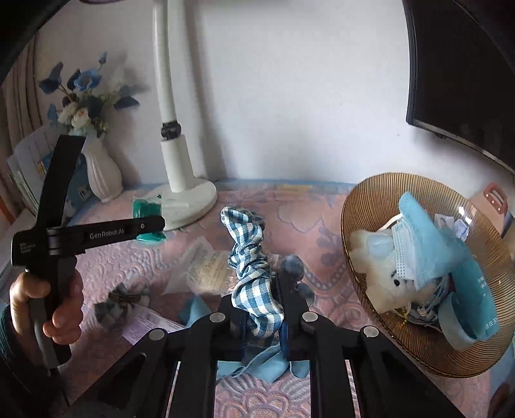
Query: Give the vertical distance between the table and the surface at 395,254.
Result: 6.3 cm
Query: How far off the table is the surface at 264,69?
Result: 20.2 cm
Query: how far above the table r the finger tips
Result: 7.2 cm
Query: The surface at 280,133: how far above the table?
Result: 8.1 cm
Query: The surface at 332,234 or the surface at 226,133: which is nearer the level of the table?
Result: the surface at 332,234
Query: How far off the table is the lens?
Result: 18.7 cm
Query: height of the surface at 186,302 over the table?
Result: 0.0 cm
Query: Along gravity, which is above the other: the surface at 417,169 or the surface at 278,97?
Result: the surface at 278,97
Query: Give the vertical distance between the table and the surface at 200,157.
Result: 4.0 cm
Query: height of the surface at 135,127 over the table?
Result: 14.0 cm
